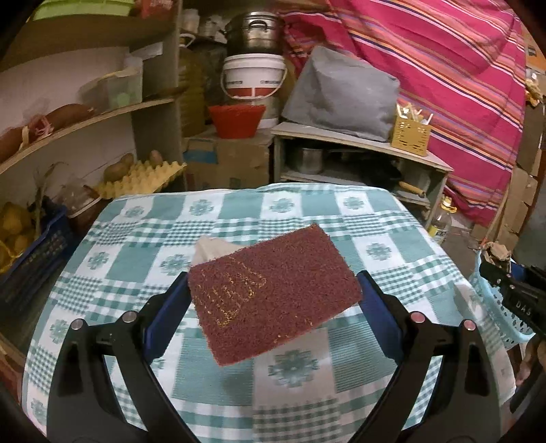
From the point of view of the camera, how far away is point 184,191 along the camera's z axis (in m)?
0.816

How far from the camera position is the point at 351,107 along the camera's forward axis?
2.345 ft

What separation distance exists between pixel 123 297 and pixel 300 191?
39.1cm

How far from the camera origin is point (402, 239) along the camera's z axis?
1.103 feet

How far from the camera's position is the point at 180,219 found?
37.3 centimetres

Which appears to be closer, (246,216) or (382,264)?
(382,264)

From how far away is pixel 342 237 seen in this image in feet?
1.141

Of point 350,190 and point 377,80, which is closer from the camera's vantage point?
point 350,190

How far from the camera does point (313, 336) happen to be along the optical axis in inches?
7.90

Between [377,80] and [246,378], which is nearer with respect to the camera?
[246,378]

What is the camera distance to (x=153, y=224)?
354 millimetres

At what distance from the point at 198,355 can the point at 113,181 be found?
71.1cm

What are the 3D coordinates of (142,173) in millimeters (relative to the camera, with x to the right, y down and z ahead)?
(-485, -159, 663)

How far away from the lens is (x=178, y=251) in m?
0.302

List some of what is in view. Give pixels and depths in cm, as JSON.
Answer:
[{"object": "egg tray", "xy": [140, 177], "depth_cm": 64.2}, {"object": "teal checked tablecloth", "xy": [392, 239], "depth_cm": 34.0}, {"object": "pale crumpled paper", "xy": [210, 250], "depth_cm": 27.3}]

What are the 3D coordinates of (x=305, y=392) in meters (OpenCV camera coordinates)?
(0.030, 0.168, 0.147)

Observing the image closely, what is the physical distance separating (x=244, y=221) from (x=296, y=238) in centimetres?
26.2

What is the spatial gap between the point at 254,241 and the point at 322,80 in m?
0.730
